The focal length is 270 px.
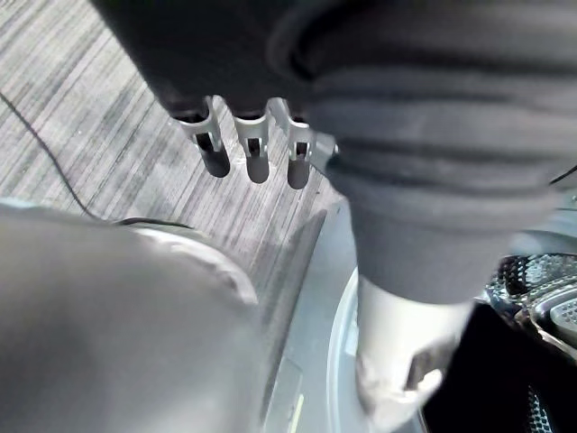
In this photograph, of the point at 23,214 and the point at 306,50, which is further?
the point at 23,214

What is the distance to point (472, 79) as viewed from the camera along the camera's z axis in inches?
1.69

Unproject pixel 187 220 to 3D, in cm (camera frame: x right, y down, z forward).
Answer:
(-22.7, -1.1, 57.3)

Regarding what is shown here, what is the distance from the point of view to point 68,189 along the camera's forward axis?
1.647ft

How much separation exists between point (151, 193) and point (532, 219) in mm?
605

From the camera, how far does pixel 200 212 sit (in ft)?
1.92

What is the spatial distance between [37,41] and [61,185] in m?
0.28

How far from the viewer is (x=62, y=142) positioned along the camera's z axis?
1.665ft

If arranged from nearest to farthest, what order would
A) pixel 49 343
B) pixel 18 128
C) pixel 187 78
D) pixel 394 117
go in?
pixel 394 117
pixel 187 78
pixel 49 343
pixel 18 128

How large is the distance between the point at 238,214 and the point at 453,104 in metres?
0.59

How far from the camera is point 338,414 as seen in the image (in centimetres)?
37.0

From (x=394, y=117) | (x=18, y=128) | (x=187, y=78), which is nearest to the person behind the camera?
(x=394, y=117)

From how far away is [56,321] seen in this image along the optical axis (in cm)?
15.3

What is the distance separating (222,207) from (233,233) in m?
0.06

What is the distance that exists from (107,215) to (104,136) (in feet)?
0.51

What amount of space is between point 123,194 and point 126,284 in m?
0.47

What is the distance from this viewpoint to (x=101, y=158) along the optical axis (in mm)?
528

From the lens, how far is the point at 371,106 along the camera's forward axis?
2.06 inches

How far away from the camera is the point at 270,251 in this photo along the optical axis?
64.1cm

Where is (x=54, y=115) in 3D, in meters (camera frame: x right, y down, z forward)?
(-0.446, -0.204, 0.507)

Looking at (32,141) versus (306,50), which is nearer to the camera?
(306,50)

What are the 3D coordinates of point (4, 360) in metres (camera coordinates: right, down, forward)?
(-0.144, 0.066, 0.133)

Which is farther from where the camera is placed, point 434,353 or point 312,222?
point 312,222
